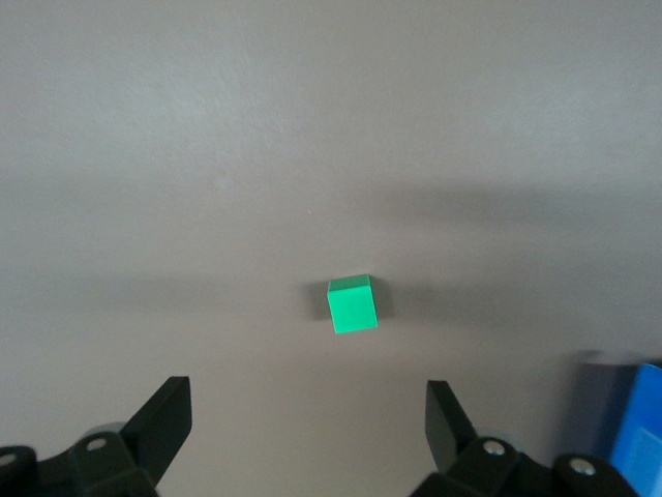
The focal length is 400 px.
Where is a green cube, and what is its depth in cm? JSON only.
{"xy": [350, 294], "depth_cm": 31.0}
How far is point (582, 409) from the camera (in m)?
0.36
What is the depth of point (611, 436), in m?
0.36
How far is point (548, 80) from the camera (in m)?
0.30
